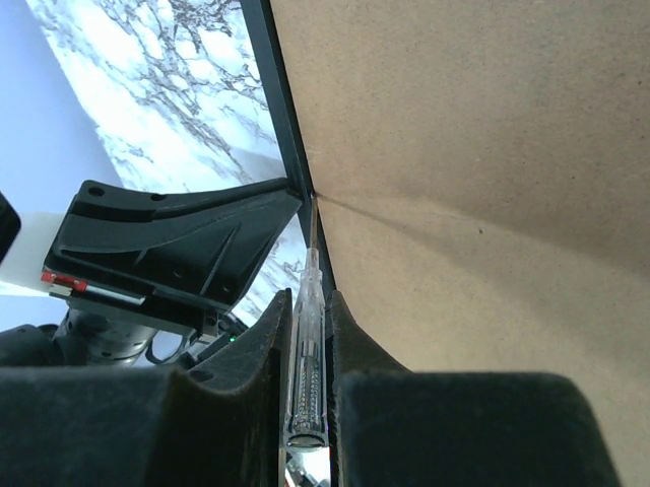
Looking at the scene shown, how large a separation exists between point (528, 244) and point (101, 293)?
0.673ft

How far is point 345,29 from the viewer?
0.144 m

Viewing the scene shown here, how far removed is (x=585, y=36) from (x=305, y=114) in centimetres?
11.7

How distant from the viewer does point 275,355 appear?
0.086 meters

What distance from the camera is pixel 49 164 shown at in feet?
1.843

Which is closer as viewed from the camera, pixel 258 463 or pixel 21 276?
pixel 258 463

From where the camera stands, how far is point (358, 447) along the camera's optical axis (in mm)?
31

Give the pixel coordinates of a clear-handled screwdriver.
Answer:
[307, 355]

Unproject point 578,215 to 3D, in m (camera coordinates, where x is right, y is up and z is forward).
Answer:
(0.077, 0.010, 0.121)

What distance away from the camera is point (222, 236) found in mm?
220

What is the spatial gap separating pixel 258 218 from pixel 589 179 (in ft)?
0.512

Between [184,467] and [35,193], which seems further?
[35,193]

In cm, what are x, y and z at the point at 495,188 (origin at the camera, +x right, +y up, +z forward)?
(5.8, 2.0, 13.7)

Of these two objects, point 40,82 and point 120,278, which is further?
point 40,82

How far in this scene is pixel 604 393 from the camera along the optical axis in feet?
0.501

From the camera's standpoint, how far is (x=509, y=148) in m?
0.125

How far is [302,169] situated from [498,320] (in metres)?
0.118

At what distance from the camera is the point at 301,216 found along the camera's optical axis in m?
0.234
